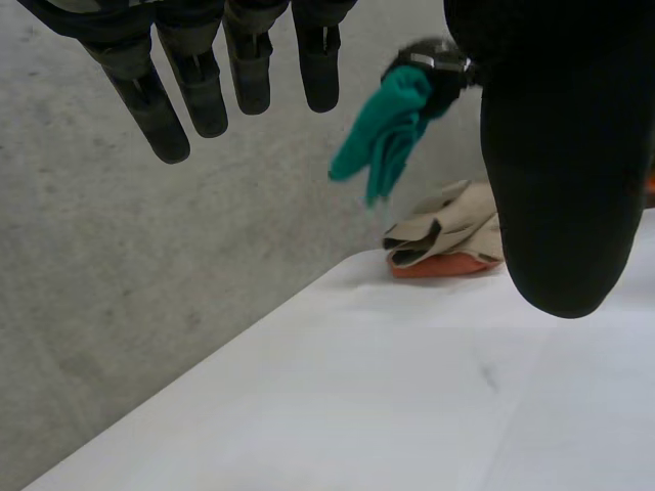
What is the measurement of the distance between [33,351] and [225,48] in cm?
64.2

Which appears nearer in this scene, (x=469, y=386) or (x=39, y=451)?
(x=469, y=386)

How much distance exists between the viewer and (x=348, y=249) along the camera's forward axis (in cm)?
100.6

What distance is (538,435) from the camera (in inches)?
11.60

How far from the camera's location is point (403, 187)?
119.7 cm

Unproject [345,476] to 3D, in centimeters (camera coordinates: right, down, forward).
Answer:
(1.4, 18.6, 32.6)

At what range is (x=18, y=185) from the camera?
21.90 inches

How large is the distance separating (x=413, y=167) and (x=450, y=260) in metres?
0.71

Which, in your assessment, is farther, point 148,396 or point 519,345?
point 148,396

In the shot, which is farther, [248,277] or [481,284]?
[248,277]

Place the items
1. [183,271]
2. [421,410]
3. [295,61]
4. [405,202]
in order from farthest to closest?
[405,202], [295,61], [183,271], [421,410]

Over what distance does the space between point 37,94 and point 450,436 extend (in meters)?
0.70

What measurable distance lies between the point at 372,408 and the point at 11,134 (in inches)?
23.73

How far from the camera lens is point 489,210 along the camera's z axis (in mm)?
556

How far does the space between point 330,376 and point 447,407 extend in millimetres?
163

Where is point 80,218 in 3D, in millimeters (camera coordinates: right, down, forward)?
(-376, -46, 605)

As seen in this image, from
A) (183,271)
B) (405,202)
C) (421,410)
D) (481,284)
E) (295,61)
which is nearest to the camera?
(421,410)

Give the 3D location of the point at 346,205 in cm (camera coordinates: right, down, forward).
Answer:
(4.5, -11.1, 102.0)

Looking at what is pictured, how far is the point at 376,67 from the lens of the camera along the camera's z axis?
1.16 metres

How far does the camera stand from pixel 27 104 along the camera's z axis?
57.3 cm

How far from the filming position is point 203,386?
0.60 m

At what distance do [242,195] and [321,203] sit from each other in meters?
0.22

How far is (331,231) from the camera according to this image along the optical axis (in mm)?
973
